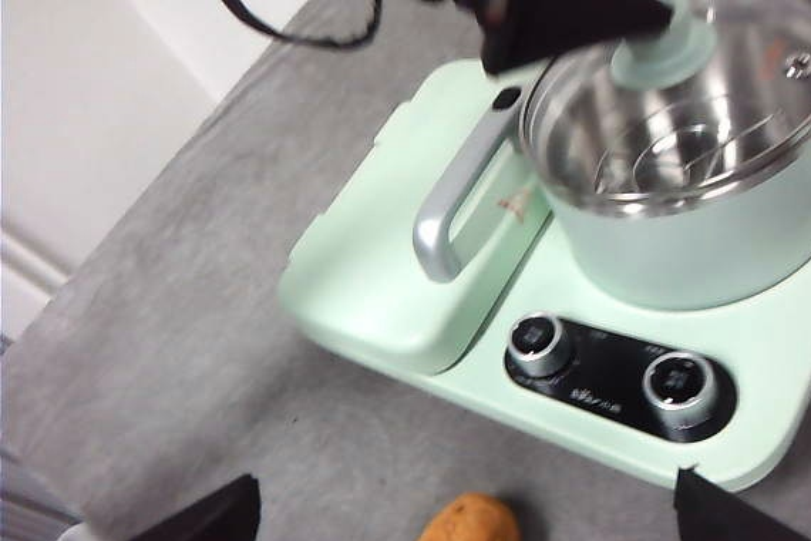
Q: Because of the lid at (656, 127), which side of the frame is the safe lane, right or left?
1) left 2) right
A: 1) left
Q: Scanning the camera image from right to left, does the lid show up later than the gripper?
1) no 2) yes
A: 1) no
